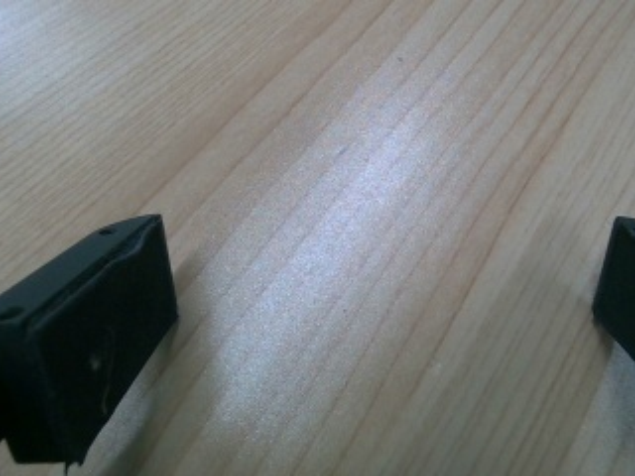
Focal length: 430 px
**What's the distance from my viewpoint to the spot at column 127, row 30?**
13.4 centimetres

**What's the distance between the bare wooden table at pixel column 383, row 149 and the spot at column 143, row 223?**
6.2 centimetres

**So how far away from us is the bare wooden table at pixel column 383, row 149 in this picture?**
11.2 centimetres

**Which of the spot at column 201, row 383 and the spot at column 163, row 161 is at the greater distance from the camera?**
the spot at column 163, row 161

